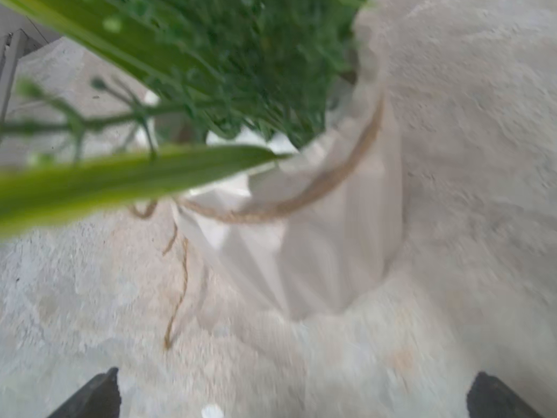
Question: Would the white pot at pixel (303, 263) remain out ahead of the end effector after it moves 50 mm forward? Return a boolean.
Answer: False

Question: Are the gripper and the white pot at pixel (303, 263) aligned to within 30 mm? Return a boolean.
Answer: True

